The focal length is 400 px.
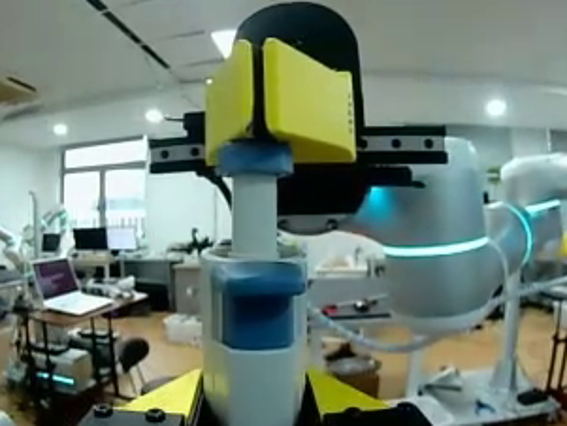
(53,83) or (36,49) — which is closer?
(36,49)

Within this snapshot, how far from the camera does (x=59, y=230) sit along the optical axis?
3200mm

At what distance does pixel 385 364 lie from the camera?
120.52 inches

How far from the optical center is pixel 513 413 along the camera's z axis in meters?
1.77

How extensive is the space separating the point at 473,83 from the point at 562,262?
250.2cm

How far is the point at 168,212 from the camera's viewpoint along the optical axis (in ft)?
18.10

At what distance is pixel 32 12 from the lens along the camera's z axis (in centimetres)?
204.8

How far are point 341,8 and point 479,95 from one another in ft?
7.68

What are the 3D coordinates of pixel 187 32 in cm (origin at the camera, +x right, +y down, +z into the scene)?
(-71.6, -139.1, 279.6)

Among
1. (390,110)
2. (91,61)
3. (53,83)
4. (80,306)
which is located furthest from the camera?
(390,110)

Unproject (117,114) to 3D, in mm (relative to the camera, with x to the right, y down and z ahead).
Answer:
(-1954, -1194, 4379)

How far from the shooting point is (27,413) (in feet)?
6.12

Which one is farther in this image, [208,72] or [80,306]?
[208,72]

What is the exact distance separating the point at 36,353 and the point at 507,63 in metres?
4.57

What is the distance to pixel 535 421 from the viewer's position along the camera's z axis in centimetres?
178.1

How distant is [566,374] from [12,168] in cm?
684.1

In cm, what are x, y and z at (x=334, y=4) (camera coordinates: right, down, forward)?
(37.4, -144.1, 249.9)

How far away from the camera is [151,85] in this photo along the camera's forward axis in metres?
3.87

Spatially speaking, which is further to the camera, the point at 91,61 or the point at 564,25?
the point at 91,61

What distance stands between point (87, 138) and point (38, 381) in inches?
166.35

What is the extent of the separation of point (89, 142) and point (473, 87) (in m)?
5.32

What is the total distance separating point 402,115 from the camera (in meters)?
5.03

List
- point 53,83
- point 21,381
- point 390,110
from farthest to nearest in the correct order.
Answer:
point 390,110
point 53,83
point 21,381
